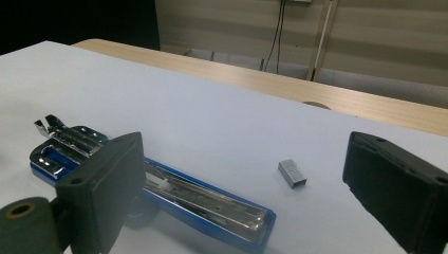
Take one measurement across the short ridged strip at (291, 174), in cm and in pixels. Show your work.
Physical span ~ 2.5 cm
Edges: (282, 161), (300, 185)
Apparent span = sqrt((300 - 282)**2 + (185 - 161)**2) = 30 px
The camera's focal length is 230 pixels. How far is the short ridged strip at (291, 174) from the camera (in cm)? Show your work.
Depth = focal length * physical span / apparent span = 230 * 2.5 / 30 = 19.2 cm
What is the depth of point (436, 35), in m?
1.036
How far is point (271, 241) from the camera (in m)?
0.154
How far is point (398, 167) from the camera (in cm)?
6.9
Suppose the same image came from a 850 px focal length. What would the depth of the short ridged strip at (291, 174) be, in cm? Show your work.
Depth = focal length * physical span / apparent span = 850 * 2.5 / 30 = 70.8 cm
